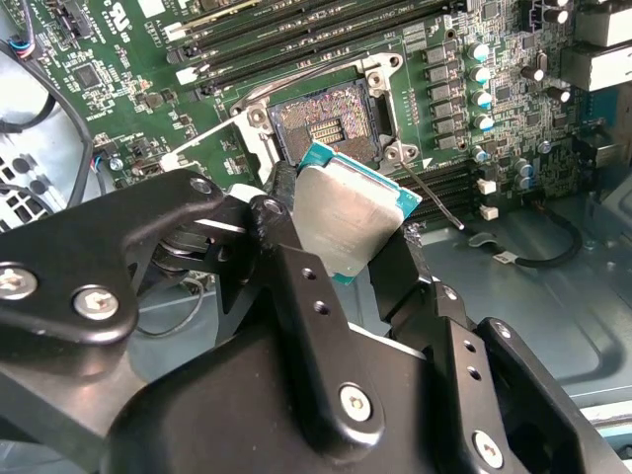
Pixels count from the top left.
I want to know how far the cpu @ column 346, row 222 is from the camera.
144 mm

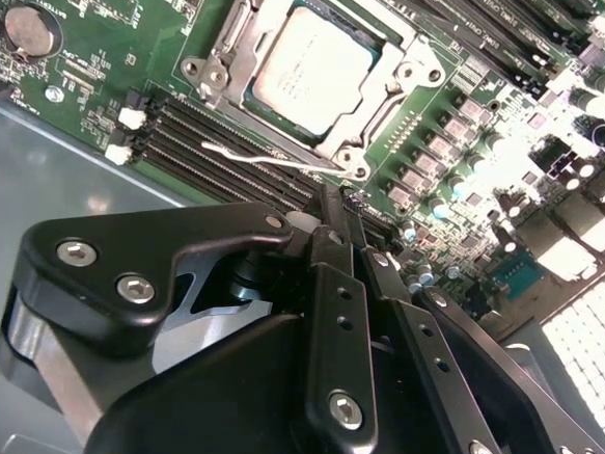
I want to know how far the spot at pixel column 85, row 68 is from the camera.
190 mm

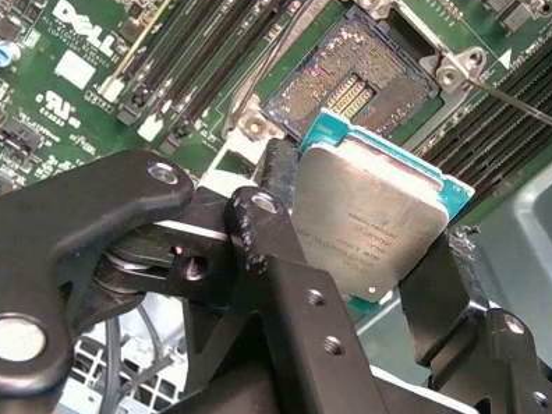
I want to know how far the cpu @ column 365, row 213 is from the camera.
143 mm

